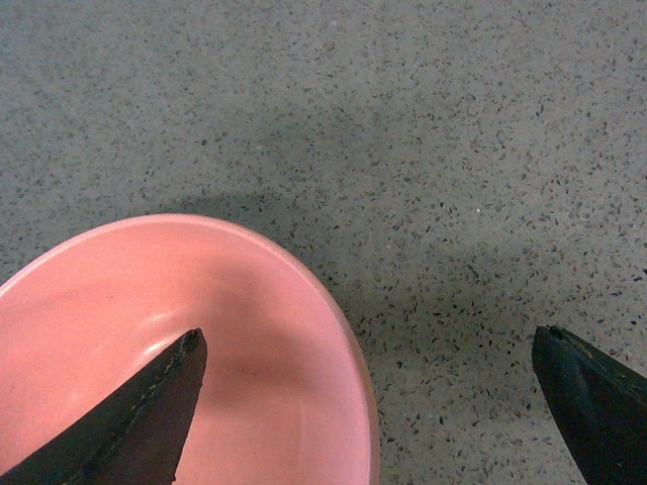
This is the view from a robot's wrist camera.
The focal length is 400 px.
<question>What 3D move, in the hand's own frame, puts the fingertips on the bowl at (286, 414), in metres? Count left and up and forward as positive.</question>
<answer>0.022, -0.060, 0.023</answer>
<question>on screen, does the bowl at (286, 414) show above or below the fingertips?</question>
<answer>Below.</answer>
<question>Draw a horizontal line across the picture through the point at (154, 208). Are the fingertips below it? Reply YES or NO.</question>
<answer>YES.</answer>
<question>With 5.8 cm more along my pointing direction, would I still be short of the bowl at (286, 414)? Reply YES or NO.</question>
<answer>NO.</answer>
